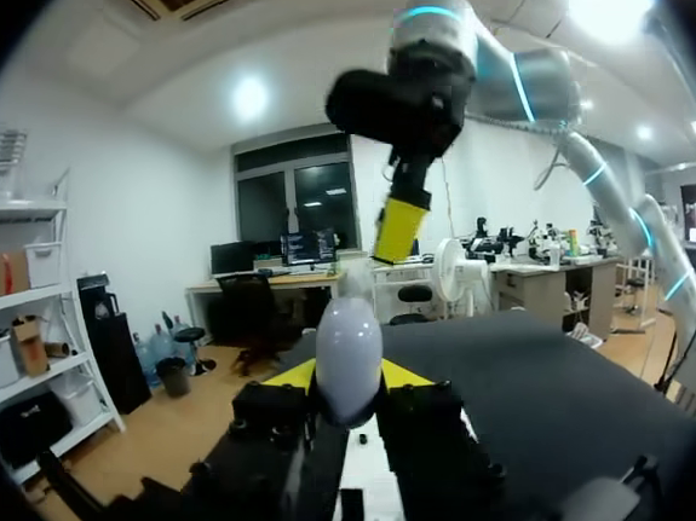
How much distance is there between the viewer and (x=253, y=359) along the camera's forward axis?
2092 mm

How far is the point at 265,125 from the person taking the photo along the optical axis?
2.581 m

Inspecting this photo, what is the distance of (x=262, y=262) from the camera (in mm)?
2977

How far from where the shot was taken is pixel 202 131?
2311 mm

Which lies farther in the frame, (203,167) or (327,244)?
(203,167)

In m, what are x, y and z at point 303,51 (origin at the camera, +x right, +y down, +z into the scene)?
(-0.339, -1.607, 1.440)

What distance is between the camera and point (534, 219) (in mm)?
2337

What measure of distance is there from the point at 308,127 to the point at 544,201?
9.909 ft

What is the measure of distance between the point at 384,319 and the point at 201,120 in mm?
2980

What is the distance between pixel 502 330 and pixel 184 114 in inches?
115.40

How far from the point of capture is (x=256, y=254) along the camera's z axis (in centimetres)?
321.6

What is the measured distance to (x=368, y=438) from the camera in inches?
10.41

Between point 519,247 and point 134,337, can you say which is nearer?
point 134,337

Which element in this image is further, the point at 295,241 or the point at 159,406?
the point at 295,241

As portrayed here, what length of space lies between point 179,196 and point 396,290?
259.0cm

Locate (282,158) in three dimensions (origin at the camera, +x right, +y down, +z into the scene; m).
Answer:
(-0.846, -1.325, 3.056)

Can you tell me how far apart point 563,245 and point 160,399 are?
12.525 ft

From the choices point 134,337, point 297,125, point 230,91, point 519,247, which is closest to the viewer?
point 134,337

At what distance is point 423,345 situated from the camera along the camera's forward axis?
550 mm

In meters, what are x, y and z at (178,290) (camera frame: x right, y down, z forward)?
(-1.770, 0.308, 2.228)

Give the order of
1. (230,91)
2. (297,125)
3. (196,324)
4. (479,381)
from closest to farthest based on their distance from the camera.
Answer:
1. (479,381)
2. (230,91)
3. (196,324)
4. (297,125)

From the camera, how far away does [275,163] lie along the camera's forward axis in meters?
3.076

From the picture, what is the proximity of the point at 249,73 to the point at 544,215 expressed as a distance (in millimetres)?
3348
